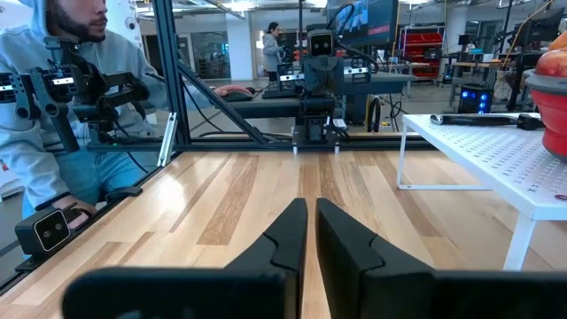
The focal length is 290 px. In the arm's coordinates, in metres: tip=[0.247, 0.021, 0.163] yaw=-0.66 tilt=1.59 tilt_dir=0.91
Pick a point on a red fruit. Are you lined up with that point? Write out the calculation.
Red fruit: at (552, 63)
Where the gripper would land if lowered vertically: below the picture
Error right in the picture ≈ 0.229 m
Error up in the picture ≈ 0.174 m
Picture right, in the arm's axes = (cos(yaw), sin(yaw)) = (cos(-0.66), sin(-0.66)) = (0.790, -0.613)
Picture up, in the arm's axes = (-sin(yaw), cos(yaw)) = (0.613, 0.790)
Move = error right · picture right + error up · picture up = 0.229 · (0.790, -0.613) + 0.174 · (0.613, 0.790) = (0.288, -0.003) m
Target = tip + move = (0.247, 0.021) + (0.288, -0.003) = (0.535, 0.018) m
Length of the move = √(0.288² + (-0.003)²) = 0.288 m
Lined up (within 0.02 m)? 0.288 ≥ 0.02, so no
